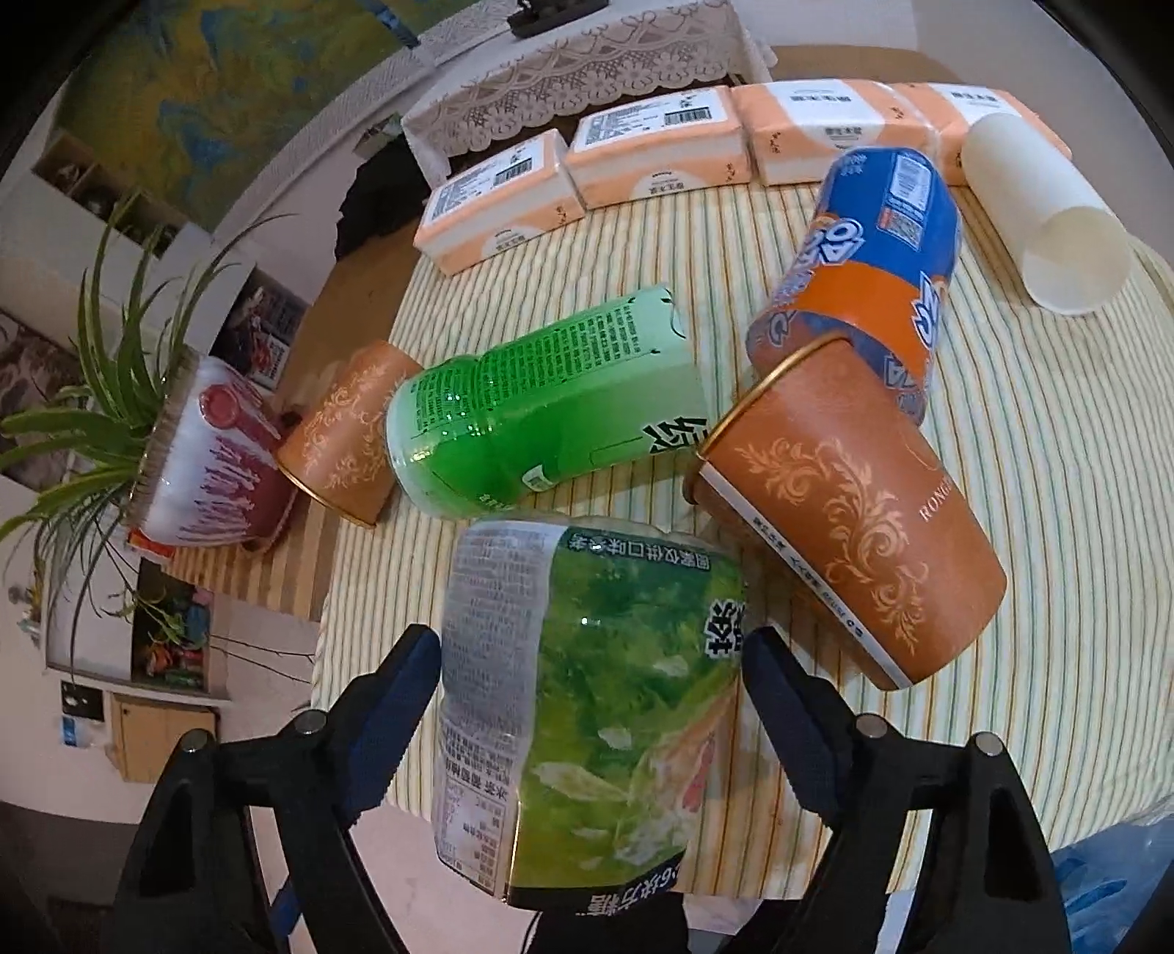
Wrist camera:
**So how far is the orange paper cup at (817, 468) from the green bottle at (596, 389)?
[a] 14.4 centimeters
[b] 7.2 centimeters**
[b] 7.2 centimeters

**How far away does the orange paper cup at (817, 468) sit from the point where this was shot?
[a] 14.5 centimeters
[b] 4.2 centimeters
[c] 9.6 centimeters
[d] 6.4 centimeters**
[c] 9.6 centimeters

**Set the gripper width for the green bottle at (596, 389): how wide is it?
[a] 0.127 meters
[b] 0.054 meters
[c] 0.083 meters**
[b] 0.054 meters

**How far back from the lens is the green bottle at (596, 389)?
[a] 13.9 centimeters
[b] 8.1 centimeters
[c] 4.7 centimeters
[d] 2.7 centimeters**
[a] 13.9 centimeters

